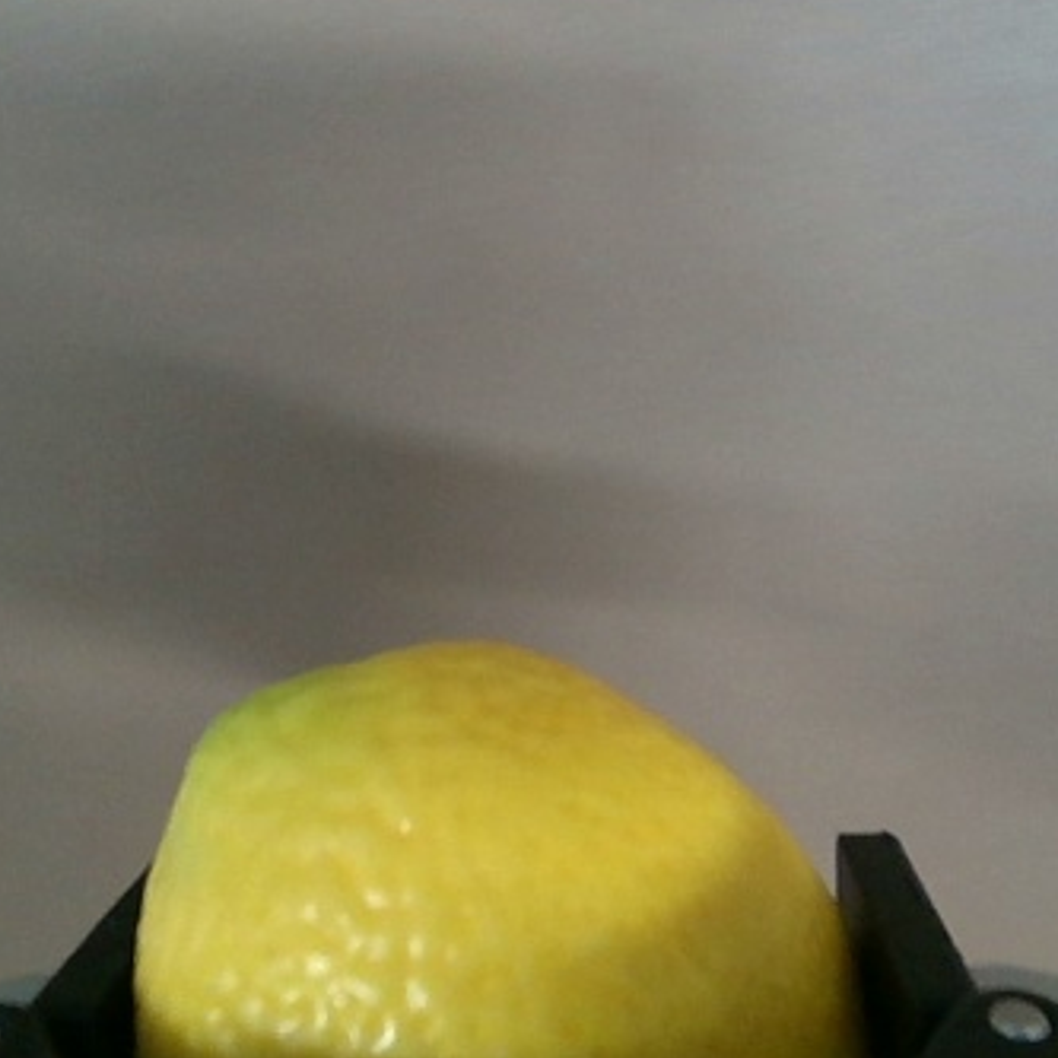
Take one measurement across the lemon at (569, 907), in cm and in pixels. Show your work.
Real span ~ 7.4 cm
Edge pixels: (144, 907), (834, 907)
Apparent span = 834 - 144 = 690 px
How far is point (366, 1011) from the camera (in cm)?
11.3
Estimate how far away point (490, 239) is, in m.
0.24
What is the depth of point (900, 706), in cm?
26.2
